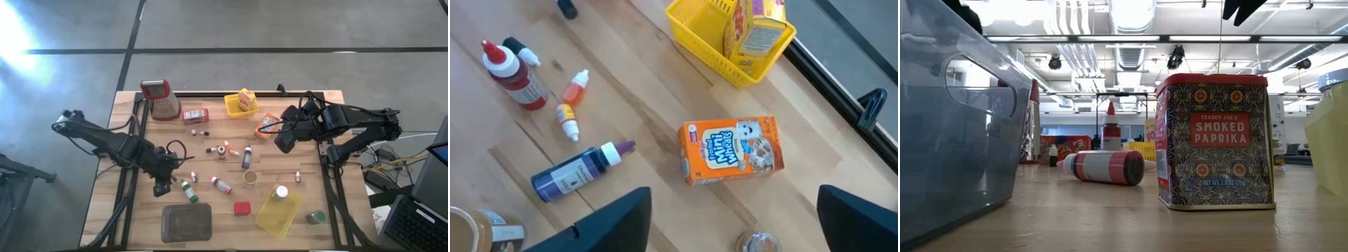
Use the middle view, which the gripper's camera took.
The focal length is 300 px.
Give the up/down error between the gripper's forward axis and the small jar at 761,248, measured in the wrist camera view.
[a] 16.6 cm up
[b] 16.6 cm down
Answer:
b
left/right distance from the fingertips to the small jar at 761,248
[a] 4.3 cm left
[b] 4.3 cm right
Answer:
b
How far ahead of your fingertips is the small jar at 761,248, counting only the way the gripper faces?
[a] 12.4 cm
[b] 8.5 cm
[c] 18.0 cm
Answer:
c
